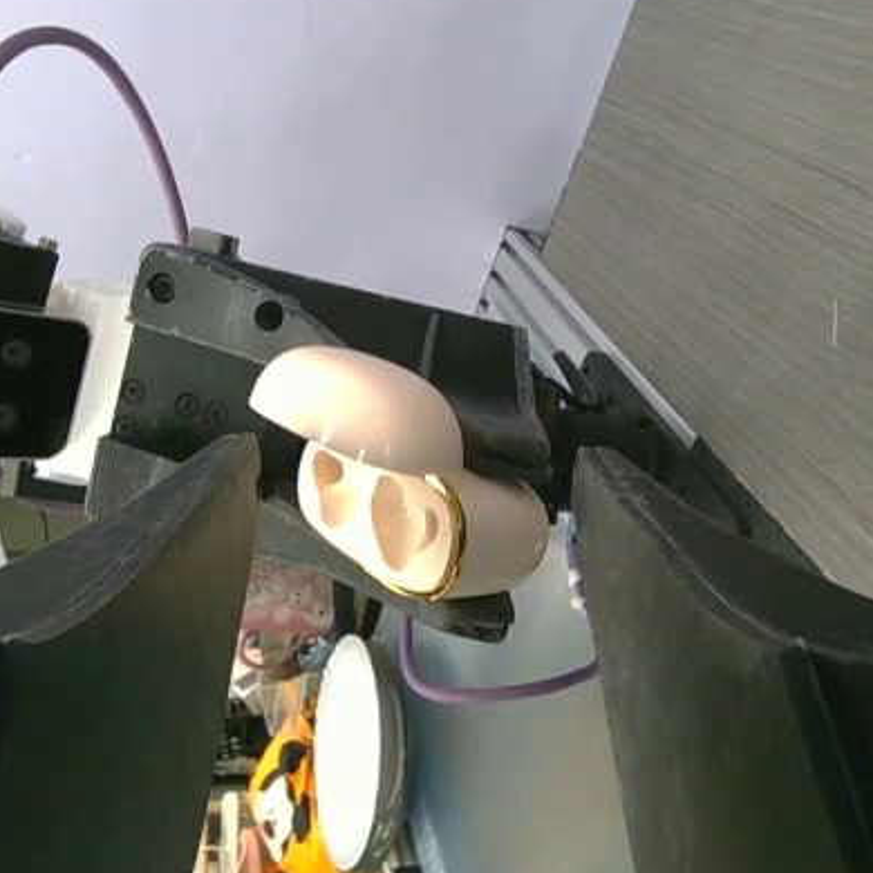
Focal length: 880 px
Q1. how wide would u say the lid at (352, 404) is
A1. 1.8 centimetres

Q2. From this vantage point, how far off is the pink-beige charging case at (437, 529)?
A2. 14.4 centimetres

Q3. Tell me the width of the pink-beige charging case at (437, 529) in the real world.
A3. 3.2 centimetres

